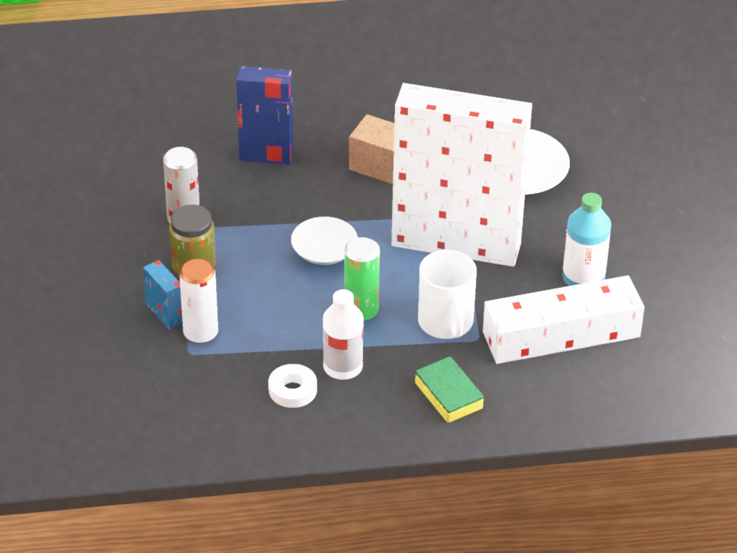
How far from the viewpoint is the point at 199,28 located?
4006 millimetres

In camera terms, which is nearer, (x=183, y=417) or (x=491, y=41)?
(x=183, y=417)

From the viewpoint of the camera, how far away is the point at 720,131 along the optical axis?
3819mm

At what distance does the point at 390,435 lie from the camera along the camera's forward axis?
130.44 inches

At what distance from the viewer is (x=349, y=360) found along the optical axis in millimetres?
3368

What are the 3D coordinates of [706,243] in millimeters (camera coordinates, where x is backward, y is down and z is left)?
(-3620, -54, -543)

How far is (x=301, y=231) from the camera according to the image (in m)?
3.598

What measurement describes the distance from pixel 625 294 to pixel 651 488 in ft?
2.510

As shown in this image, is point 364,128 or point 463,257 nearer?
point 463,257

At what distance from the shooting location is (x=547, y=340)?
3.414 m

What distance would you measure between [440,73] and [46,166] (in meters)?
0.705

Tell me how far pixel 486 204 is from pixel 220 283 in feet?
1.426

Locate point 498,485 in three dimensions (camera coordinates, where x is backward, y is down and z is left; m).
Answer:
(-4.103, 0.380, -0.236)

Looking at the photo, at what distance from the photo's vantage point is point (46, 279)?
354.3 cm

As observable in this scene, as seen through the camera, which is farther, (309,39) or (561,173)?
(309,39)

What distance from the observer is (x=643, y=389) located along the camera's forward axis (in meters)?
3.387

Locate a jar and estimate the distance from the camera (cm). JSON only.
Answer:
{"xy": [191, 235], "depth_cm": 347.9}

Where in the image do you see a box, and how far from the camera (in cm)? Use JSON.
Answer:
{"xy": [265, 114], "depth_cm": 367.4}

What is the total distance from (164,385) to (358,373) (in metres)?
0.291
